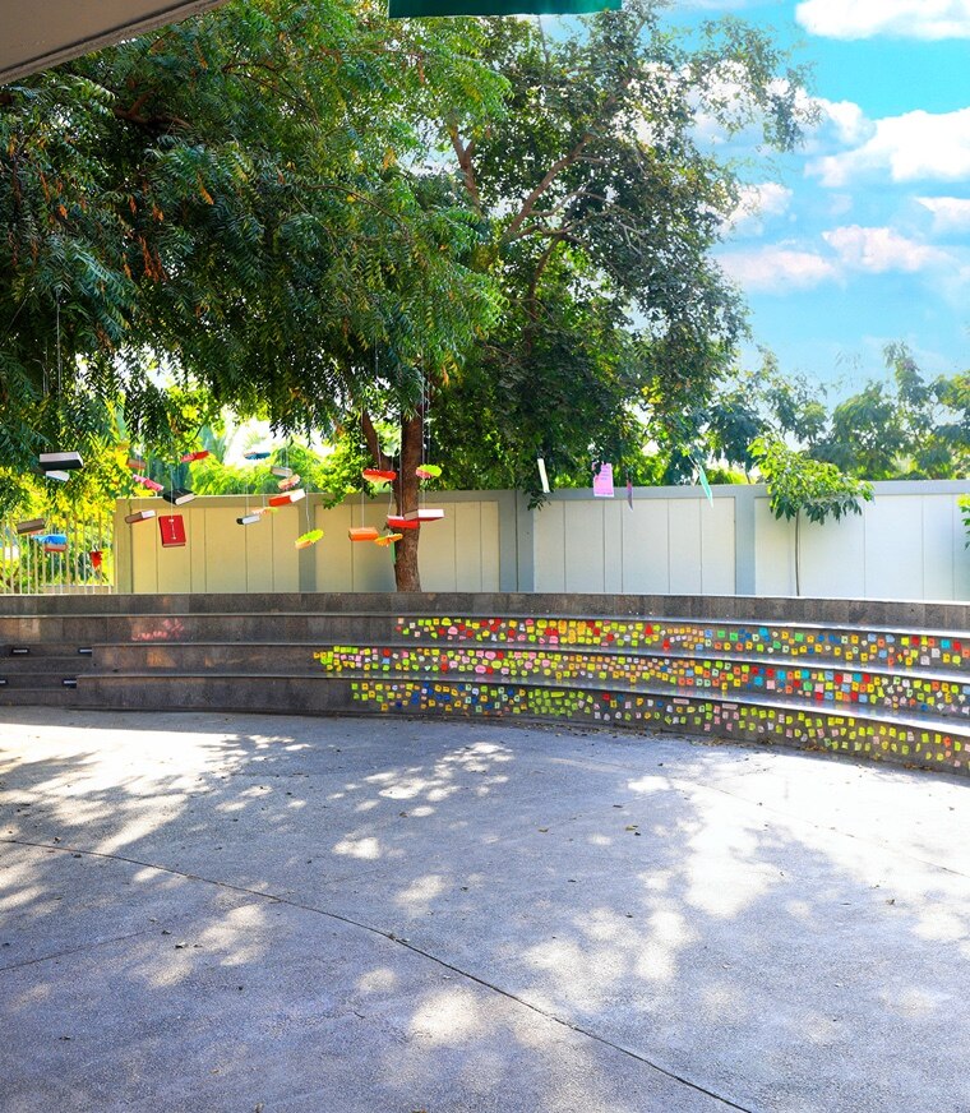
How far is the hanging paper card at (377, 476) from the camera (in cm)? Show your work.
Opposite edges: (361, 475), (397, 477)
True size ≈ 33.5 cm
Size in pixels = √((397 - 361)² + (477 - 475)²) = 36 px
Focal length ≈ 1200 px
Depth = focal length × true size / size in pixels = 1200 × 33.5 / 36 = 1116.7 cm
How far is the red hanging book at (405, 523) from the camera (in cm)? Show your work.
Opposite edges: (386, 524), (421, 520)
True size ≈ 35.3 cm
Size in pixels = √((421 - 386)² + (524 - 520)²) = 35 px
Depth = focal length × true size / size in pixels = 1200 × 35.3 / 35 = 1210.3 cm
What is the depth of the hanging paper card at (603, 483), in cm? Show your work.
Opposite edges: (602, 463), (604, 498)
True size ≈ 38.9 cm
Size in pixels = √((604 - 602)² + (498 - 463)²) = 35 px
Depth = focal length × true size / size in pixels = 1200 × 38.9 / 35 = 1333.7 cm
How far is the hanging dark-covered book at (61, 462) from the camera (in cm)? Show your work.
Opposite edges: (38, 463), (83, 461)
True size ≈ 29.4 cm
Size in pixels = √((83 - 38)² + (463 - 461)²) = 45 px
Depth = focal length × true size / size in pixels = 1200 × 29.4 / 45 = 784.0 cm
